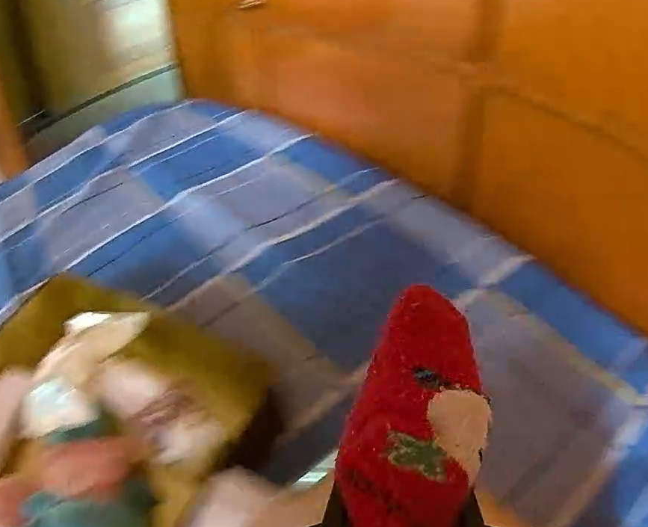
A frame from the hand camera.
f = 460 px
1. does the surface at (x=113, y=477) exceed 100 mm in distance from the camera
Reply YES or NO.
YES
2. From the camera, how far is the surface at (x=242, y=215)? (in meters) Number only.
0.496
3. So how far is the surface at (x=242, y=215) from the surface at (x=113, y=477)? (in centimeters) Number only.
31.0
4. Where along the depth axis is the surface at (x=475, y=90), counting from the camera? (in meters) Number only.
0.398
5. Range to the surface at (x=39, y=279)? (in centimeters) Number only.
47.1
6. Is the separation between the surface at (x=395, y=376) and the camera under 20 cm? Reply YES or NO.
YES
